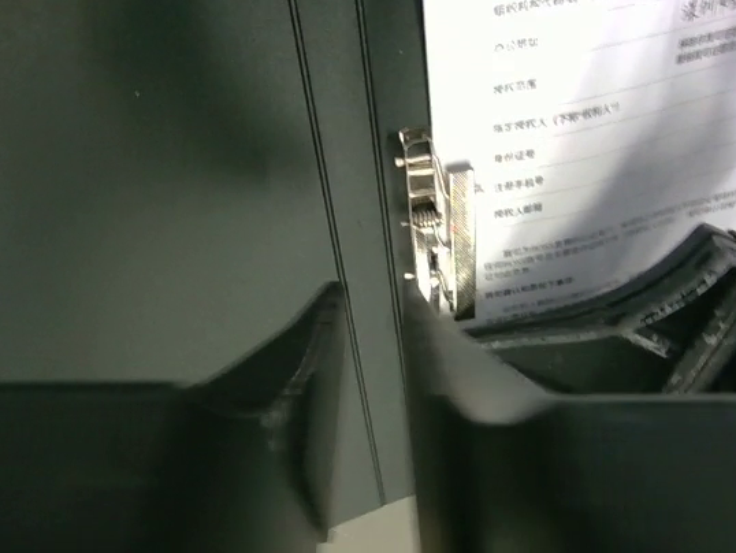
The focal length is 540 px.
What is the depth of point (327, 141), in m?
0.177
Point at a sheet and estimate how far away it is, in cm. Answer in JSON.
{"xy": [612, 36], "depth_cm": 18.0}
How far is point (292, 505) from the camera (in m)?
0.063
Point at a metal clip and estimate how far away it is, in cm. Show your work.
Location: (441, 223)
Opposite edges: (410, 226), (474, 220)
Size in the image = sqrt((474 - 410)**2 + (226 - 220)**2) = 64 px
Physical size ~ 2.5 cm
Depth = focal length * physical size / size in the image = 540 * 2.5 / 64 = 21.1 cm
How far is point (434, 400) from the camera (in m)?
0.069
